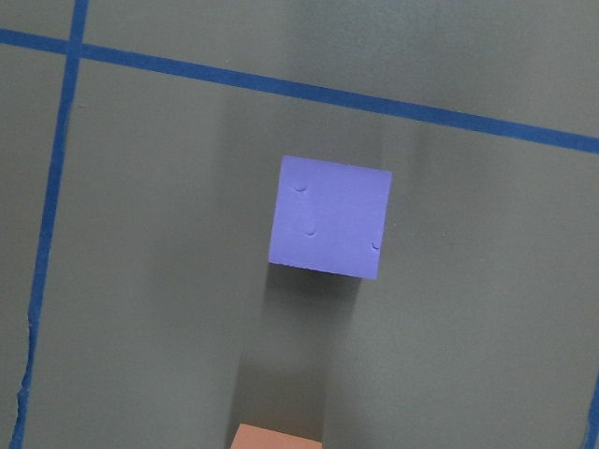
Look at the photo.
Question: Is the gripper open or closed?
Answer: No gripper is visible

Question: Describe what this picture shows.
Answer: A purple block sits on a grey surface marked with blue lines, with part of an orange block visible at the bottom edge.

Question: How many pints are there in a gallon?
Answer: There are eight pints in a gallon.

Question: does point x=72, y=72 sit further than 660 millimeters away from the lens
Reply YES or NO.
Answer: NO

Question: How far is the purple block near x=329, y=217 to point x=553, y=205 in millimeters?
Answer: 160 millimeters

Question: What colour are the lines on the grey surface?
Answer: Blue

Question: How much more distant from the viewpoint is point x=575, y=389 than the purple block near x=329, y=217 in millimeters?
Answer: 56 millimeters

